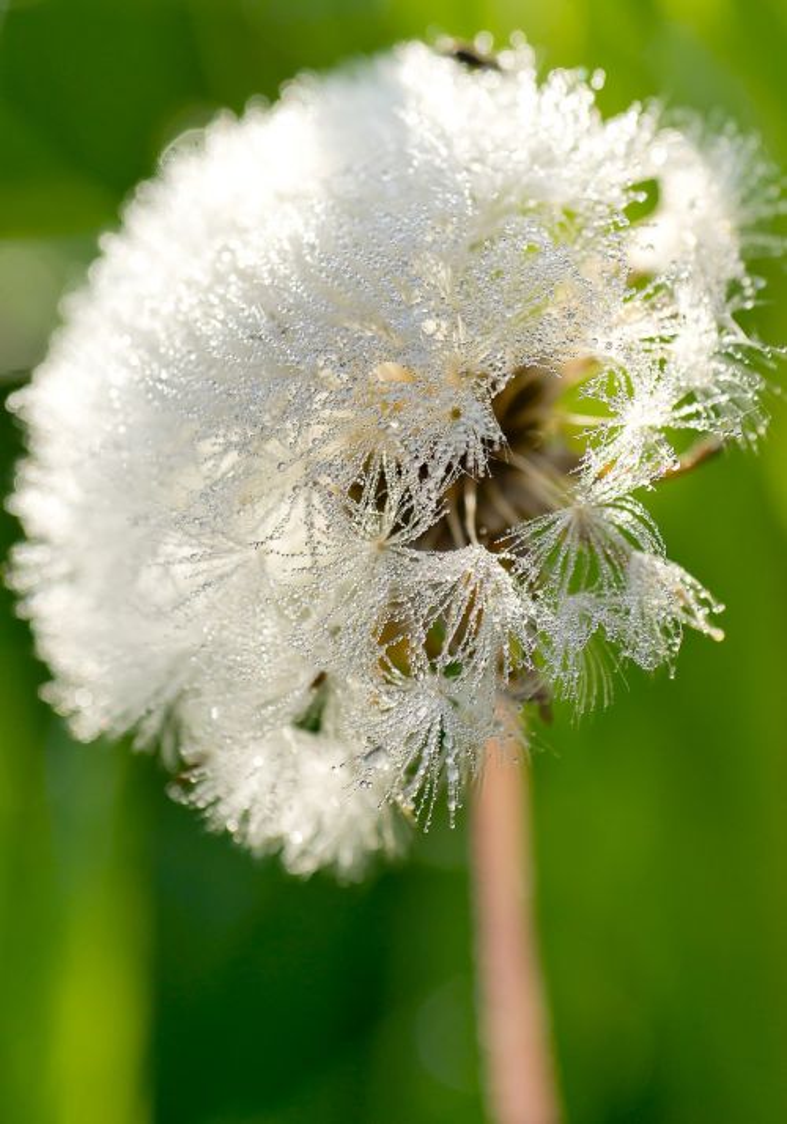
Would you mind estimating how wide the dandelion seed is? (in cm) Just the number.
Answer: 3.8
